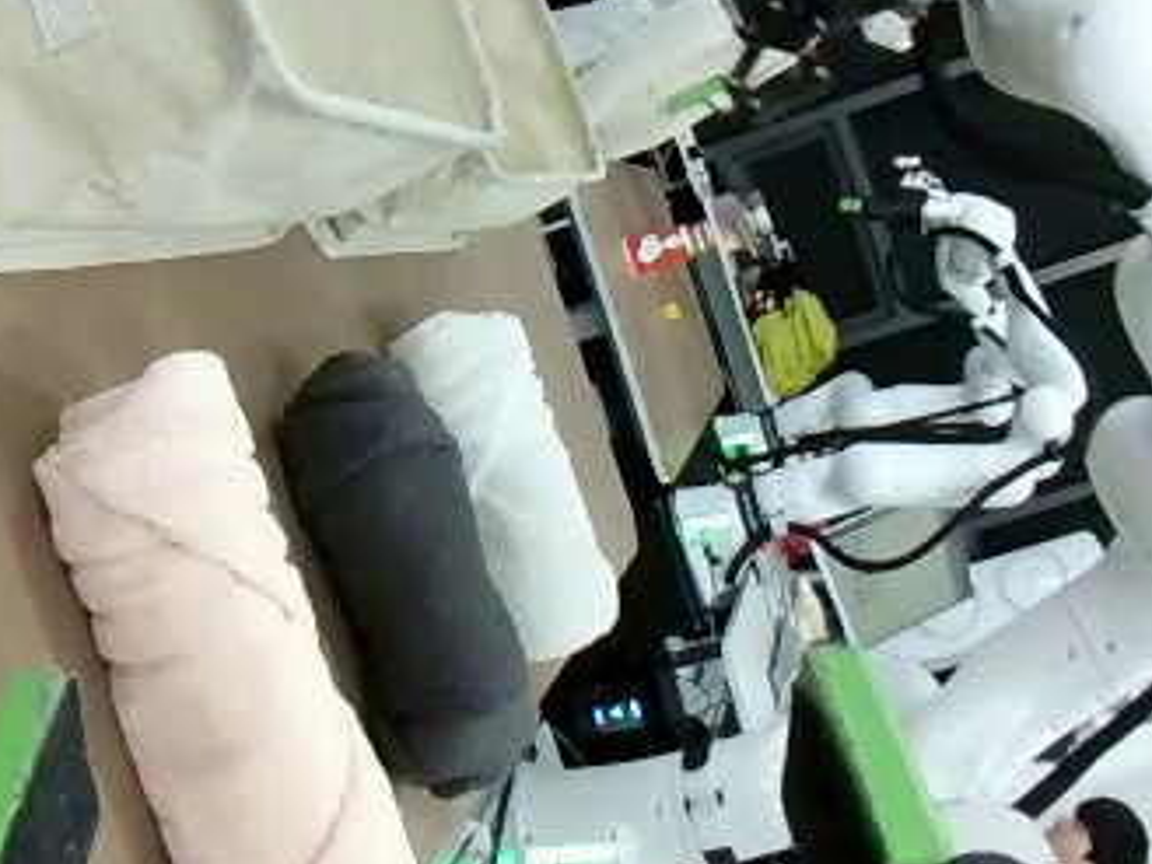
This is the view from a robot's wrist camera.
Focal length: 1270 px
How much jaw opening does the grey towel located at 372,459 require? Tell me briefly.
It's about 67 mm across.
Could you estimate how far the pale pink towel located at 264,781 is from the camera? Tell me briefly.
Roughly 379 mm from the viewpoint.
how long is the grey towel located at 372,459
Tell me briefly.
207 mm.
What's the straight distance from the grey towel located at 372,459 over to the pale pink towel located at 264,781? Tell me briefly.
~195 mm
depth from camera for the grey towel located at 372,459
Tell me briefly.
552 mm from the camera.
